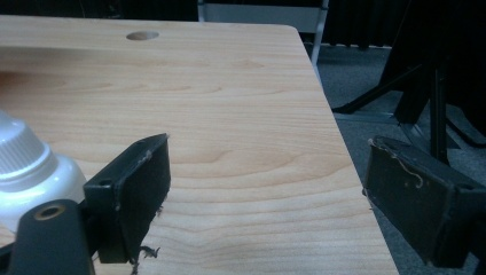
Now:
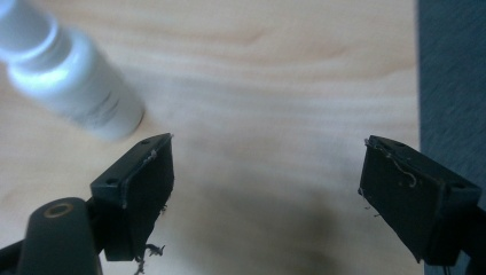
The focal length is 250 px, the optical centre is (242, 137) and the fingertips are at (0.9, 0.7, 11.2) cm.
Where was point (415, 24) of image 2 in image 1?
[341, 135]
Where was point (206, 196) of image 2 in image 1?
out of view
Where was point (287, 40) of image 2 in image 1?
[244, 158]
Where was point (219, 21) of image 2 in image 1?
[186, 149]
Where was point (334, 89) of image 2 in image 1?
[293, 190]
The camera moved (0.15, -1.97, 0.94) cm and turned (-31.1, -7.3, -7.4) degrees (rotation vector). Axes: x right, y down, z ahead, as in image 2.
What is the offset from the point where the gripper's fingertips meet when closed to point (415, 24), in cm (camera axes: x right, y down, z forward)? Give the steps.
In image 1: (341, 135)
Lens distortion: small, but the shift is too small to rely on once the turn is undone
Depth ≈ 15.9 cm
Right of the camera = (x - centre x) · depth / focal length = (415 - 242) · 15.9 / 250 = 11.0 cm
Down from the camera = (y - centre y) · depth / focal length = (24 - 137) · 15.9 / 250 = -7.2 cm
From the fingertips = (right, down, depth) - fingertips = (11.0, -7.2, 15.9) - (0.9, 0.7, 11.2) = (10.1, -7.9, 4.7) cm
Between the fingers? no
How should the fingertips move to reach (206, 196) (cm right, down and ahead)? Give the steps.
In image 1: out of view, so can't triangulate
Depth ≈ 12.1 cm
Right of the camera = (x - centre x) · depth / focal length = (206 - 242) · 12.1 / 250 = -1.7 cm
Down from the camera = (y - centre y) · depth / focal length = (196 - 137) · 12.1 / 250 = 2.9 cm
From the fingertips = (right, down, depth) - fingertips = (-1.7, 2.9, 12.1) - (0.9, 0.7, 11.2) = (-2.6, 2.2, 0.9) cm
Between the fingers? no
